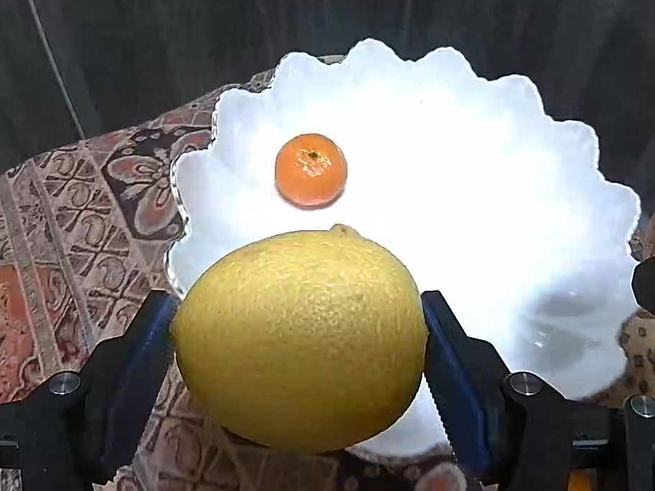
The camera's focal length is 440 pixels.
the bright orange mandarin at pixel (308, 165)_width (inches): 2
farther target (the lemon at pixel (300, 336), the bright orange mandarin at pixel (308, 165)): bright orange mandarin
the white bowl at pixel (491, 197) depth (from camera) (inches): 11
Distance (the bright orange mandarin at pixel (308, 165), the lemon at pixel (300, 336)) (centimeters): 19
